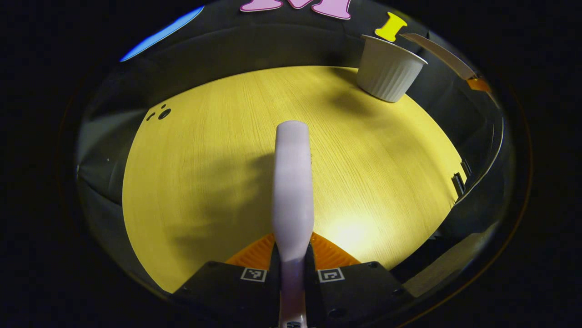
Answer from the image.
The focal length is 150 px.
Could you figure out which of the pale lilac broom near column 293, row 181 and the white ribbed garbage bin near column 388, row 73 is farther away? Reply in plain English. I'd go with the white ribbed garbage bin.
How much distance lies between the yellow wooden table near column 204, row 159 and the point at column 293, row 131, point to point? Reply in plain English. The distance is about 16.9 cm.
Depth of the yellow wooden table near column 204, row 159 from the viewer? Reply in plain English. I'd estimate 21.4 cm.
How far is the pale lilac broom near column 293, row 181 located from the white ribbed garbage bin near column 388, row 73? Reply in plain English. My estimate is 37.8 cm.
The point at column 368, row 103 is how far from the camera? Reply in plain English. Approximately 29.6 cm.
i need the depth for the point at column 293, row 131
Reply in plain English. Approximately 13.6 cm.
quick q: the point at column 257, row 161 under 30 cm from the cam? (Y/N) Y
